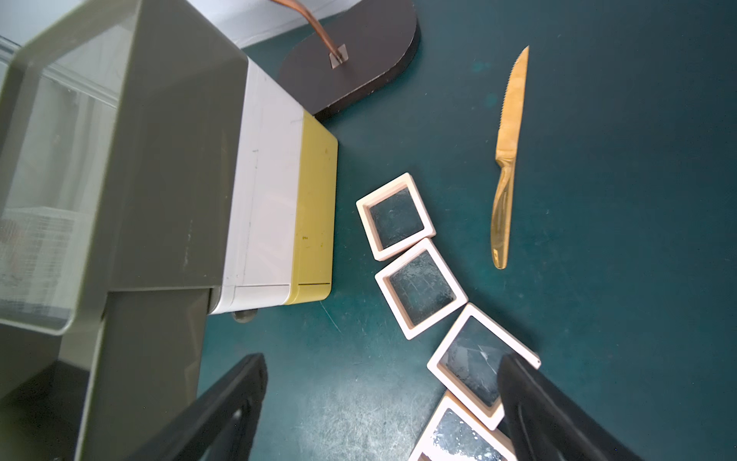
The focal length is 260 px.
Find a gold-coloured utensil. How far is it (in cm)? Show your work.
Position in the image: (510, 122)
Endpoints: (495, 265), (516, 59)
Span in the image = √((516 − 495)² + (265 − 59)²) = 207 px
True span ≈ 21.3 cm
Distance = focal length × true span ÷ span in the image = 260 × 21.3 ÷ 207 = 26.8 cm
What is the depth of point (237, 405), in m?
0.079
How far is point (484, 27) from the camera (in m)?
0.308
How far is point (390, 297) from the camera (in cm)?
27.2
